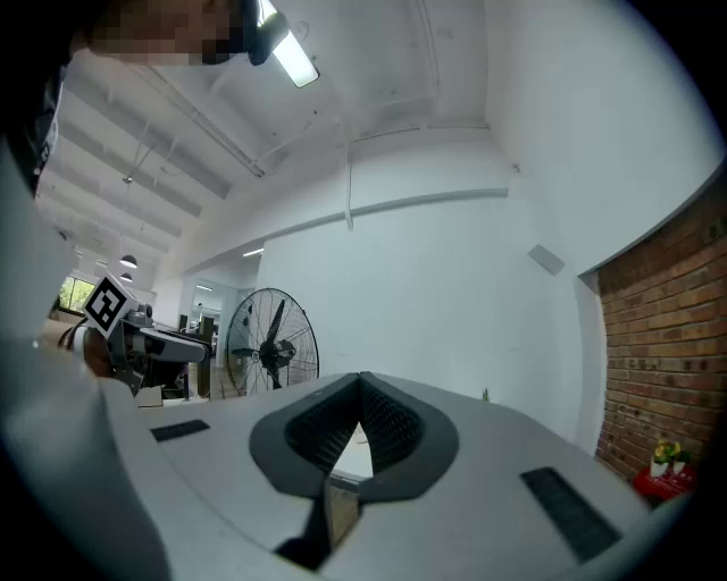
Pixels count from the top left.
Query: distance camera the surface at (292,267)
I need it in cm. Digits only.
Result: 151.6
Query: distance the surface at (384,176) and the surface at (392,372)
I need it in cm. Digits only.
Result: 156.5
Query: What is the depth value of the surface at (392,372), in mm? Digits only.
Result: 994
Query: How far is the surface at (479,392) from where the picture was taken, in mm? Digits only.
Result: 789
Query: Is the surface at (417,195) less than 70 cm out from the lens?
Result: No.
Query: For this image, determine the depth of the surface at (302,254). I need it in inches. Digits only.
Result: 59.6
